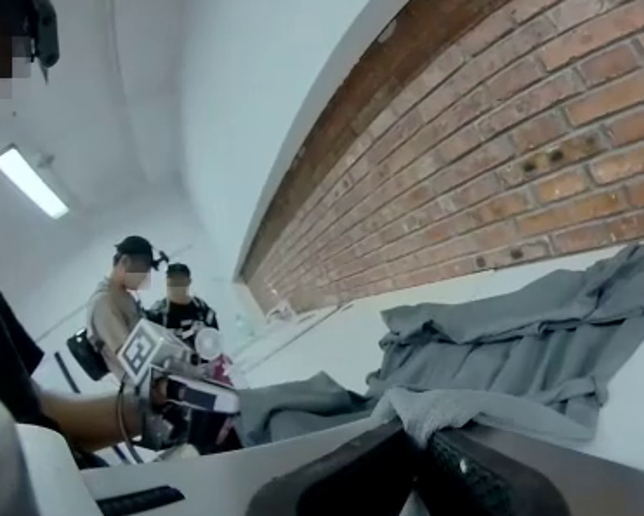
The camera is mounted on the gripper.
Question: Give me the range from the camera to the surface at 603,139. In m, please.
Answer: 0.272 meters or so.

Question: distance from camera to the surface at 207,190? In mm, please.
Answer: Maybe 2451 millimeters.

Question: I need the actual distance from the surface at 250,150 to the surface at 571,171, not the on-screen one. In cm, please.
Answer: 123.0 centimeters or so.

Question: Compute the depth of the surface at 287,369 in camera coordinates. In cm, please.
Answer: Close to 82.1 centimeters.

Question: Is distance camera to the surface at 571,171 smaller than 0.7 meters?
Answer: yes

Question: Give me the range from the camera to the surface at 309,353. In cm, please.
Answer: 84.3 centimeters or so.

